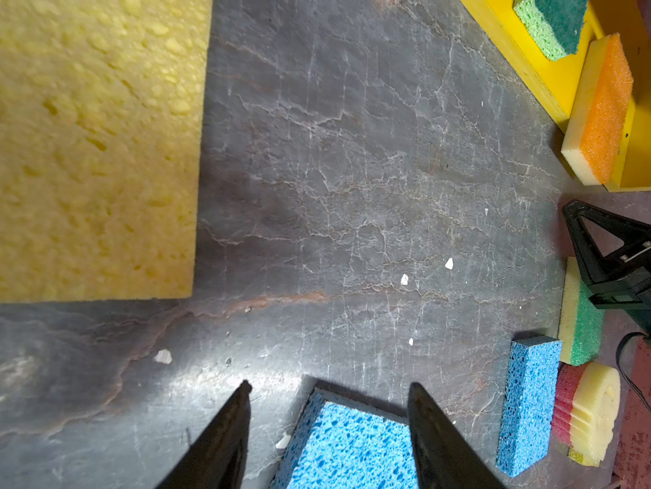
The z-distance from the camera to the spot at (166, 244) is 102 mm.
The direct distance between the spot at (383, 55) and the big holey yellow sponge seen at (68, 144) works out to 158 mm.
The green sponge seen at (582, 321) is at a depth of 316 mm.
